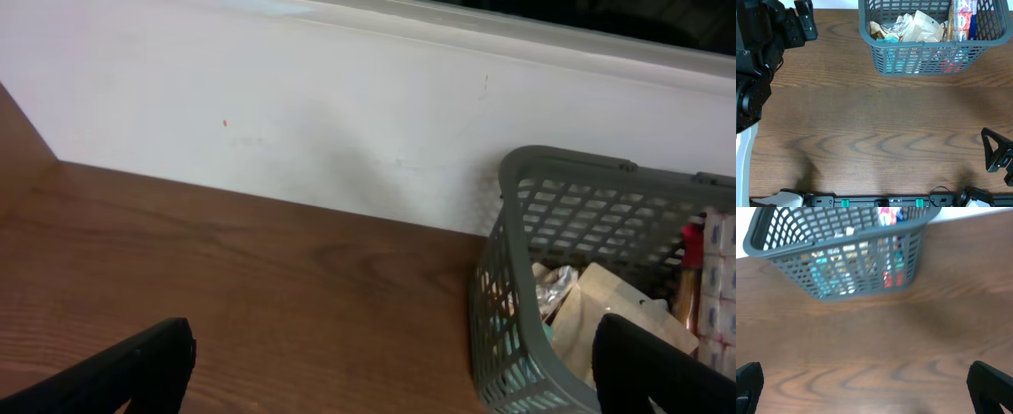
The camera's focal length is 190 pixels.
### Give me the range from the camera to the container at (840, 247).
The camera sees the container at (840, 247) at a depth of 395 mm.

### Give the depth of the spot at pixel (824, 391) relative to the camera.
The camera depth at the spot at pixel (824, 391) is 496 mm.

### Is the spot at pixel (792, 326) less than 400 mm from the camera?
nope

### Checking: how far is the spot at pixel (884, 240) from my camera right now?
The image puts the spot at pixel (884, 240) at a depth of 400 mm.

